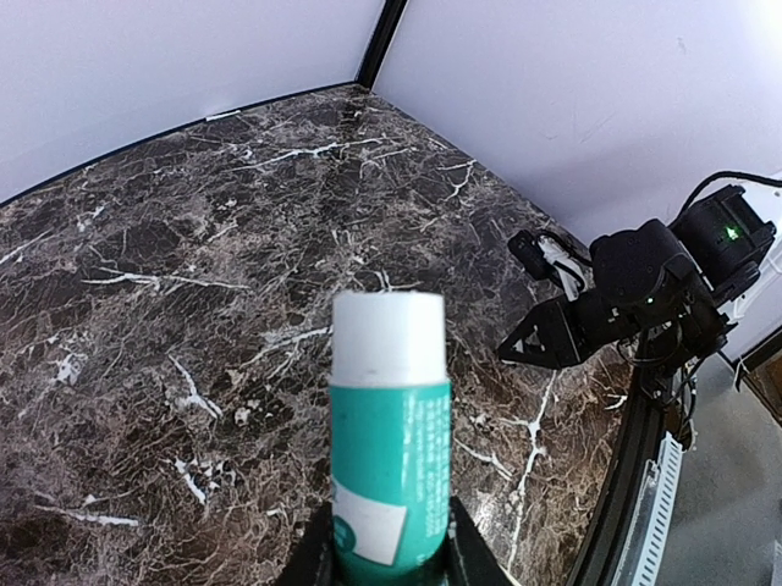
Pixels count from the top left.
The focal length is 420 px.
<question>How much jaw opening does the white cap at (x=389, y=335) require?</question>
<answer>21 mm.</answer>
